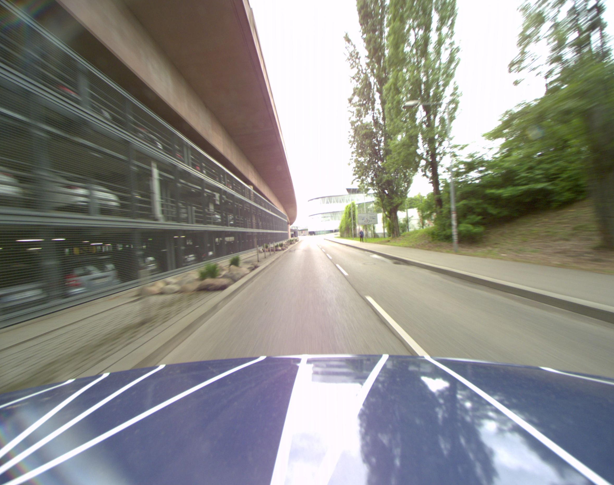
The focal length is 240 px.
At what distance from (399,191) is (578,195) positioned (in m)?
14.5

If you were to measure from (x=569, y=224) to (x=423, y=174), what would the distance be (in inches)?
356

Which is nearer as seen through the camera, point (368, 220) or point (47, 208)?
point (47, 208)

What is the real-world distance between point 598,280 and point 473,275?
266cm

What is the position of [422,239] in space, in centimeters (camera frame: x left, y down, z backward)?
(-1063, -32, -2202)

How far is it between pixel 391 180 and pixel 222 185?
18.4 meters

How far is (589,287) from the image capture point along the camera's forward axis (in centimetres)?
564

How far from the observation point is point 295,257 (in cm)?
1699

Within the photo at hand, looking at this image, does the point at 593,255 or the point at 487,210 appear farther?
the point at 487,210

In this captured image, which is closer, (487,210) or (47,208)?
(47,208)

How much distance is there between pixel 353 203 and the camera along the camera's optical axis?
5267 centimetres

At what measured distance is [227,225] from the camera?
51.5 ft

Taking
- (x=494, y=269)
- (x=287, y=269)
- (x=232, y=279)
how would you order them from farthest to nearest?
(x=287, y=269)
(x=494, y=269)
(x=232, y=279)

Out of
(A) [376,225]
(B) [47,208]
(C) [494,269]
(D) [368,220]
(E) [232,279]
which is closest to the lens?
(B) [47,208]

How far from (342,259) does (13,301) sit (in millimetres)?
13388

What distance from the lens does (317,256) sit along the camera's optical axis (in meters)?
17.5

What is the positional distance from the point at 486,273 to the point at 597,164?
511 centimetres

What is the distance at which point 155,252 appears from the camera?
8.01m

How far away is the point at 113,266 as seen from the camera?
6350mm

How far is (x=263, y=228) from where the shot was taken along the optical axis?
87.3 ft

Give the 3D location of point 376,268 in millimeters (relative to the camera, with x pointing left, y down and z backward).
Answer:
(-3245, 1193, -11174)

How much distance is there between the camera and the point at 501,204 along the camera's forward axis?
14.6 m

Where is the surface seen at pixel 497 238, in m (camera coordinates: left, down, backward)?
(-10.87, -0.26, -13.68)
